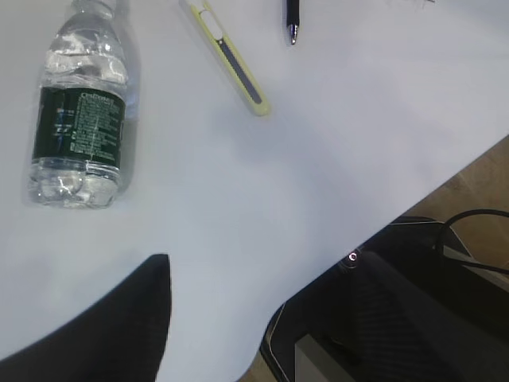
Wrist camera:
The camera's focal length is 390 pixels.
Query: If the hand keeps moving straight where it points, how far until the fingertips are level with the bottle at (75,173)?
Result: 15.3cm or so.
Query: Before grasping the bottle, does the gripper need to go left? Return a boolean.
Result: true
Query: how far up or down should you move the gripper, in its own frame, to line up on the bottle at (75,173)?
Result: Shift 2.1cm down.
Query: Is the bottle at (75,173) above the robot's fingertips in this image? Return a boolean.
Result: True.
